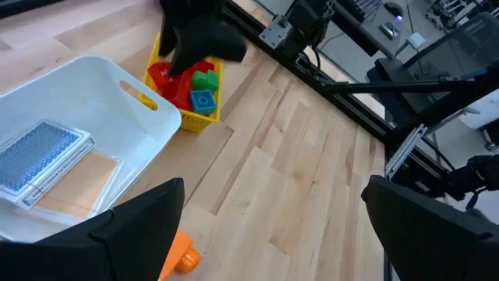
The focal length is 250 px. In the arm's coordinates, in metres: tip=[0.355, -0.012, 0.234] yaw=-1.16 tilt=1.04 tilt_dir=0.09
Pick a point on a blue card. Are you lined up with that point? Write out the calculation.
Blue card: pixel (39, 154)
Spot straight below the gripper: (159, 269)
Error right in the picture ~ -0.147 m
Error up in the picture ~ 0.089 m
Picture right, in the arm's axes = (cos(yaw), sin(yaw)) = (cos(-1.16), sin(-1.16)) = (0.399, -0.917)
Picture up, in the arm's axes = (-sin(yaw), cos(yaw)) = (0.917, 0.399)
Move = error right * picture right + error up * picture up = -0.147 * (0.399, -0.917) + 0.089 * (0.917, 0.399) = (0.023, 0.170) m
Target = tip + move = (0.355, -0.012) + (0.023, 0.170) = (0.378, 0.158) m
Length of the move = sqrt(0.023**2 + 0.170**2) = 0.172 m
Lined up (within 0.02 m)? 0.172 >= 0.02, so no
